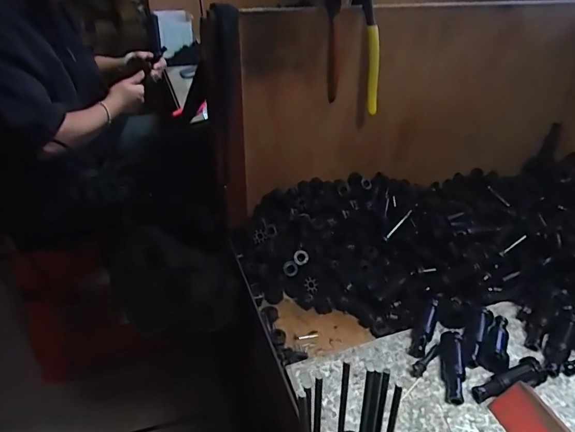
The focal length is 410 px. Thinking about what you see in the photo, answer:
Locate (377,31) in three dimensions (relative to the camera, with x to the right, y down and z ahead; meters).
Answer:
(0.111, -0.227, 0.510)

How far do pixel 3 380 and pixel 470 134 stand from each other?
1.47 m

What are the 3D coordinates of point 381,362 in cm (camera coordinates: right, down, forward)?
(9.1, 14.1, 39.9)

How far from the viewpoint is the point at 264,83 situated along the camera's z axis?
0.50 metres

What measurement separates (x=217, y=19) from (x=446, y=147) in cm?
42.1

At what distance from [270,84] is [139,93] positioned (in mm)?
730

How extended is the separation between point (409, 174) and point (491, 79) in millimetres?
193

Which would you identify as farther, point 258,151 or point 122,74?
point 122,74

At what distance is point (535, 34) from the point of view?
0.62 metres

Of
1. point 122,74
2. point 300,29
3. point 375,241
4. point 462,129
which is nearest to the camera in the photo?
point 300,29

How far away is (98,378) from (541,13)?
143.9 cm

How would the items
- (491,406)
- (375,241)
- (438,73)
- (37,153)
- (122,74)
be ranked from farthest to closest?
(122,74) > (37,153) > (438,73) > (375,241) > (491,406)

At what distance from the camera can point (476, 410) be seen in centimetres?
35.8

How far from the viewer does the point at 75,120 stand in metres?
1.00

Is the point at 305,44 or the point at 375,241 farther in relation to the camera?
the point at 375,241

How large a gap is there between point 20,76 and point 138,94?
0.29 meters

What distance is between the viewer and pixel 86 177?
3.074 ft

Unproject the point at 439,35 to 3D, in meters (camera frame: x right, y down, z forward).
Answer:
(0.209, -0.248, 0.568)

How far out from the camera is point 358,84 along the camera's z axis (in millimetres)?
541

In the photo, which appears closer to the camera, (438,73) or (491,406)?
(491,406)

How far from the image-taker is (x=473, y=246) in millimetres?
494

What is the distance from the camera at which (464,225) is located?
0.52 m

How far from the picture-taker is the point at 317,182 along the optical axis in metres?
0.60
